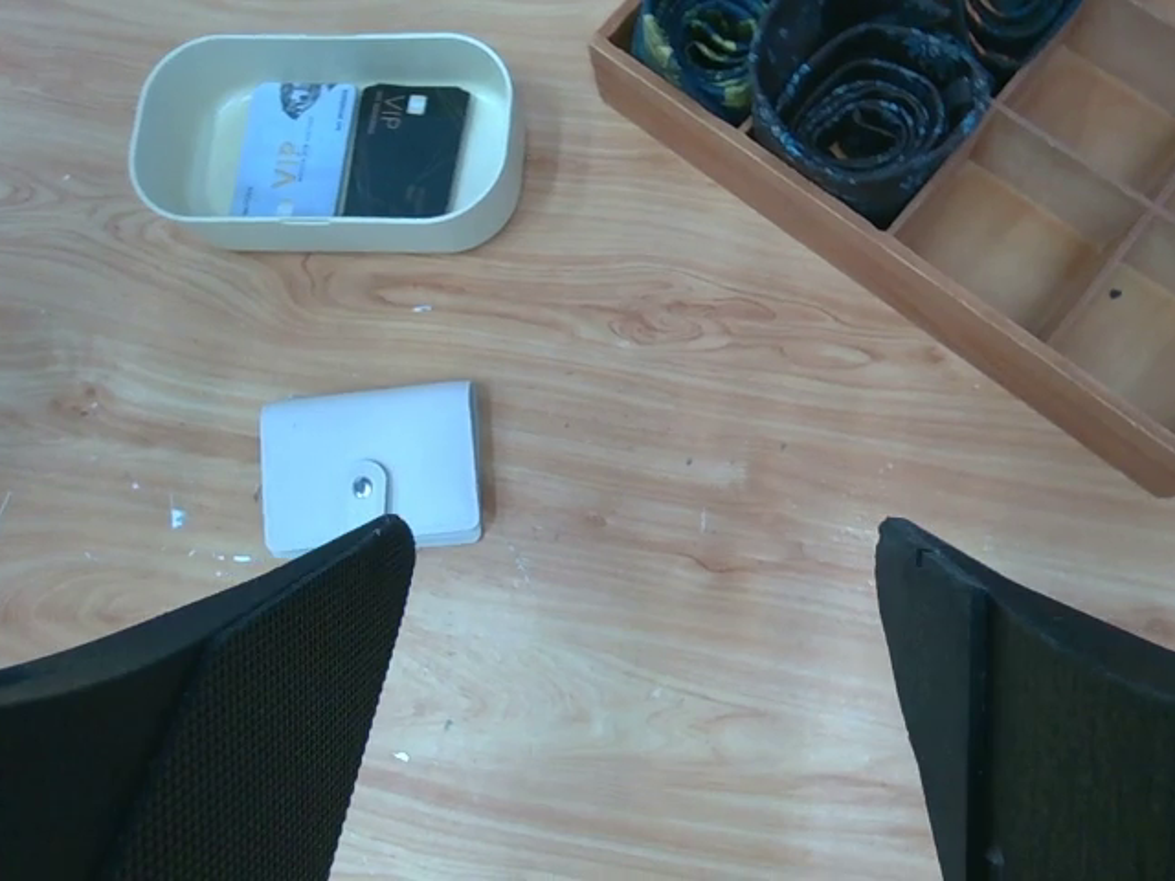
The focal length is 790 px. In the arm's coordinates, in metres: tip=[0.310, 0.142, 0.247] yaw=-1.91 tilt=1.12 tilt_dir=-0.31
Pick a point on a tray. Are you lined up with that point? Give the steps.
Tray: at (191, 114)
Going straight down, the gripper lands at: (691, 597)
Offset right in the picture ~ -0.263 m
Offset up in the picture ~ 0.251 m
Picture right, in the arm's axes = (cos(yaw), sin(yaw)) = (cos(-1.91), sin(-1.91)) = (-0.333, -0.943)
Picture up, in the arm's axes = (-sin(yaw), cos(yaw)) = (0.943, -0.333)
Move = offset right * picture right + offset up * picture up = -0.263 * (-0.333, -0.943) + 0.251 * (0.943, -0.333) = (0.324, 0.164) m
New position = tip + move = (0.310, 0.142) + (0.324, 0.164) = (0.634, 0.306) m
Distance to move = sqrt(0.324**2 + 0.164**2) = 0.363 m
Lined up (within 0.02 m)? 0.363 >= 0.02, so no
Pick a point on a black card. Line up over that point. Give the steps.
Black card: at (402, 166)
Going straight down, the gripper lands at: (691, 597)
Offset right in the picture ~ -0.149 m
Offset up in the picture ~ 0.221 m
Picture right, in the arm's axes = (cos(yaw), sin(yaw)) = (cos(-1.91), sin(-1.91)) = (-0.333, -0.943)
Picture up, in the arm's axes = (-sin(yaw), cos(yaw)) = (0.943, -0.333)
Move = offset right * picture right + offset up * picture up = -0.149 * (-0.333, -0.943) + 0.221 * (0.943, -0.333) = (0.258, 0.067) m
New position = tip + move = (0.310, 0.142) + (0.258, 0.067) = (0.568, 0.209) m
Distance to move = sqrt(0.258**2 + 0.067**2) = 0.267 m
Lined up before the move (within 0.02 m)? 0.267 >= 0.02, so no
